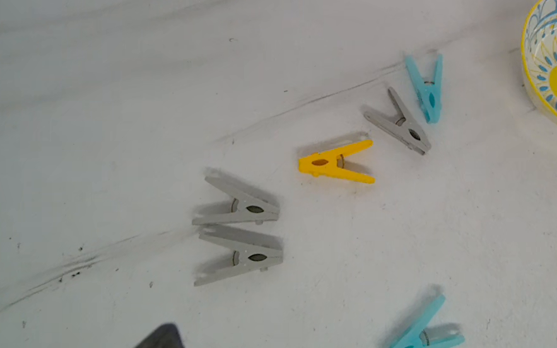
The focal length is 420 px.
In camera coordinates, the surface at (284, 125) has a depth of 33.1 cm.
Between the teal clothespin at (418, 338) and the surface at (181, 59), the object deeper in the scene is the surface at (181, 59).
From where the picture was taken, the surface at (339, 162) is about 31.8 cm away.
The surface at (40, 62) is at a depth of 35.6 cm.
